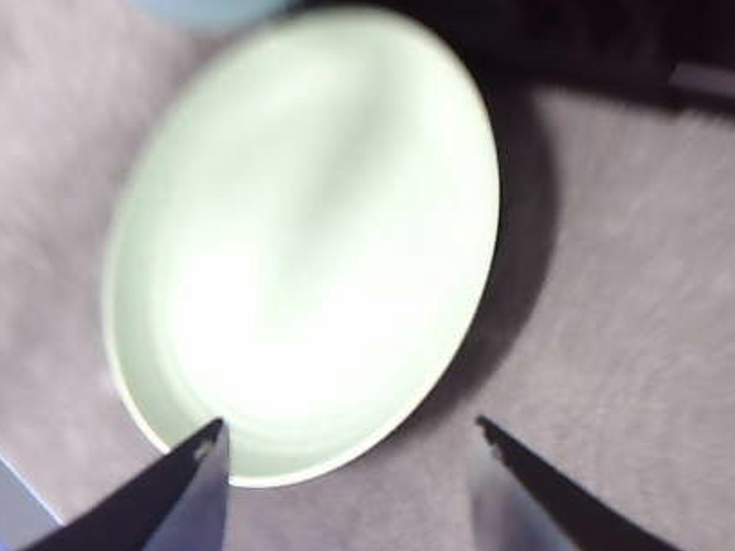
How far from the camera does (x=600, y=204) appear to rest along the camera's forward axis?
28.9 centimetres

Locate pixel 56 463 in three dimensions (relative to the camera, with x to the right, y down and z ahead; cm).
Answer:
(-15.8, 9.6, 41.0)

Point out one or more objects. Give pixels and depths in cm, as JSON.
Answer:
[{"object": "pale green plate", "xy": [301, 240], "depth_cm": 35.5}]

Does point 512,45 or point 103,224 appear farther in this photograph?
point 103,224

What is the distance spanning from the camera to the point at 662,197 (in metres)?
0.278

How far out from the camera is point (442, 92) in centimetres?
31.4

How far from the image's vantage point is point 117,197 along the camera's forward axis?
1.449 feet

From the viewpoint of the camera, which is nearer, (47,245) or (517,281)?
(517,281)

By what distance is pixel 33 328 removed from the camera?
45.0 centimetres

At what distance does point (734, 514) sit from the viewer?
240mm

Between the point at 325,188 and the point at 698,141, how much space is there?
0.502 ft

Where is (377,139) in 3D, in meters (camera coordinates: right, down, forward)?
(0.004, -0.059, 0.350)

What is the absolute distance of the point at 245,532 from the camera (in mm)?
335

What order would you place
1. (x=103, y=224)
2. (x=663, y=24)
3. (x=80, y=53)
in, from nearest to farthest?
(x=663, y=24) → (x=103, y=224) → (x=80, y=53)

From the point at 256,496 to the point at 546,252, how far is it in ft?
0.509

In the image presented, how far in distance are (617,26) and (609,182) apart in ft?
0.190

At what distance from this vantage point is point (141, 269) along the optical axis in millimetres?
376
